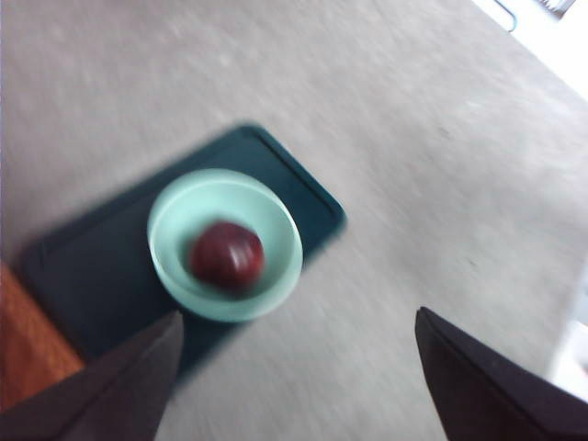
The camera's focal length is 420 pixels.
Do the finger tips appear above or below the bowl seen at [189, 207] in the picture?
Below.
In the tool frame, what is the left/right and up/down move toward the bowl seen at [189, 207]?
Left 9.8cm and down 4.5cm.
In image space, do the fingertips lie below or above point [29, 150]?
Below.
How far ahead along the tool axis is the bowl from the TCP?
About 24.1cm.
